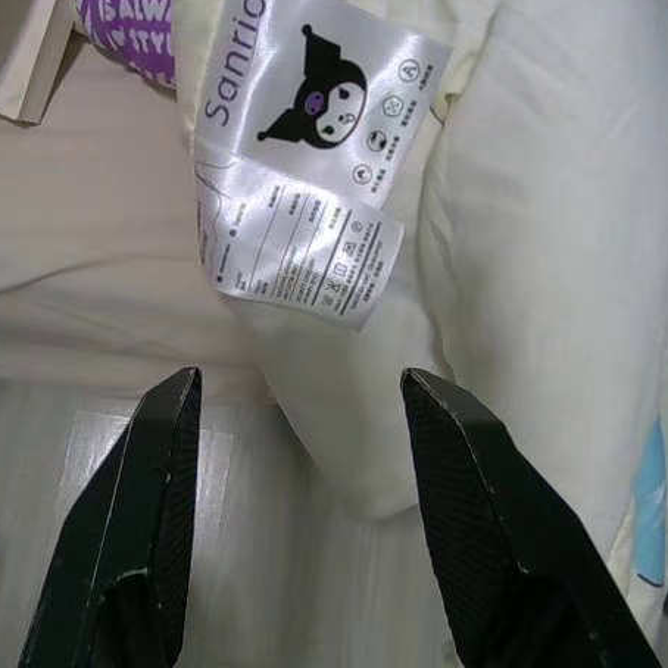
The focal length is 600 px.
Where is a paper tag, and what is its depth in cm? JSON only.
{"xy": [320, 90], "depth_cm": 21.3}
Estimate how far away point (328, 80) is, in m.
0.211
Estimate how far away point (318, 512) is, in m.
0.691
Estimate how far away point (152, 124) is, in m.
0.331
